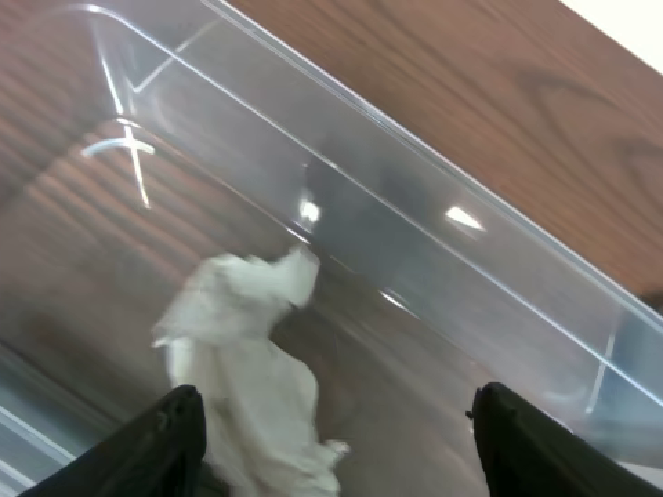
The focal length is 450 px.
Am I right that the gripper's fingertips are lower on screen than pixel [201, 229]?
yes
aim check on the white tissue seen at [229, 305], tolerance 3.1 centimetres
no
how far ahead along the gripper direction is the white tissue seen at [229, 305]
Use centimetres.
approximately 9.1 centimetres
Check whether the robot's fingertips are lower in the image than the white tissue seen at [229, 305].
yes
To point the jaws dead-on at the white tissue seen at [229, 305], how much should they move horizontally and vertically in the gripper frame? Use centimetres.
left 4.5 centimetres; down 3.4 centimetres
